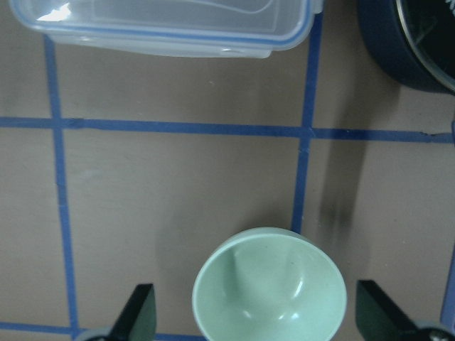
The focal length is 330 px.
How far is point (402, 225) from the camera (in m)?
0.32
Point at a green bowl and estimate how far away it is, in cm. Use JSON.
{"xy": [267, 285], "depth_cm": 34.3}
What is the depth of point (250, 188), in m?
0.32
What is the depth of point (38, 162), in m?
0.33
